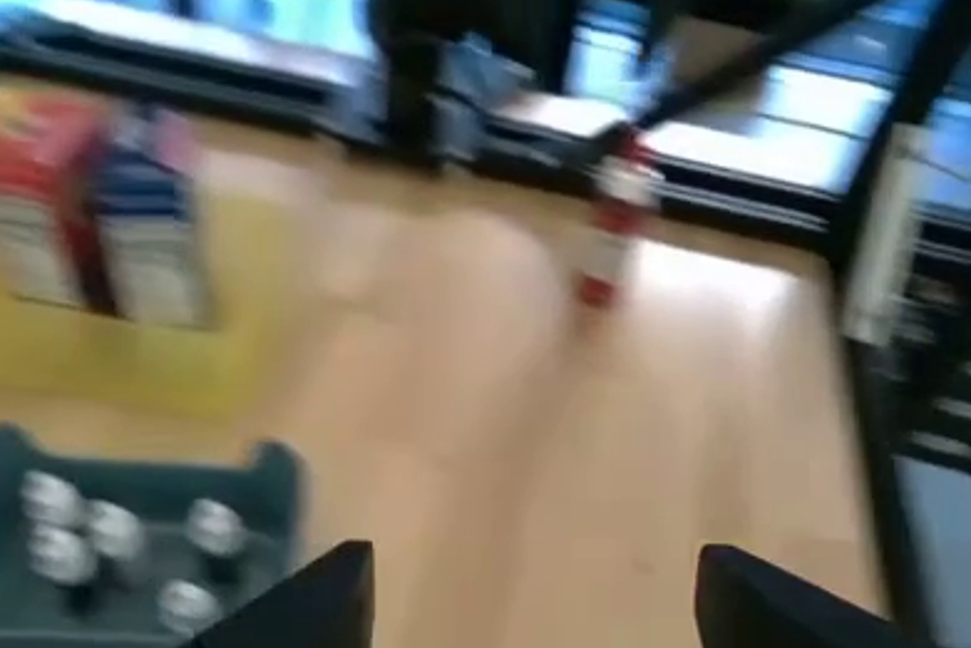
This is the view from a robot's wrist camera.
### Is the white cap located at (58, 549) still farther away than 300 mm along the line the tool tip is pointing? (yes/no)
no

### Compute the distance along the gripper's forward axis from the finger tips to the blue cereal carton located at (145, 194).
302 mm

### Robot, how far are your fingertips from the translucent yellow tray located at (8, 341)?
397 mm

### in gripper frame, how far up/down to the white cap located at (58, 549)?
down: 101 mm

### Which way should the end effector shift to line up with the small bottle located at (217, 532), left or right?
left

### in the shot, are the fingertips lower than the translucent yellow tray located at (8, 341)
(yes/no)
yes

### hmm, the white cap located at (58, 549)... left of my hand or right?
left

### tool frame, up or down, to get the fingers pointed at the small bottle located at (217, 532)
down

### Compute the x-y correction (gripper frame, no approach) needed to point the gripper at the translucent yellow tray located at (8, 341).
left: 245 mm and down: 39 mm

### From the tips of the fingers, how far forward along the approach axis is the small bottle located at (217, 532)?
216 mm

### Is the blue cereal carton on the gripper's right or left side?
left

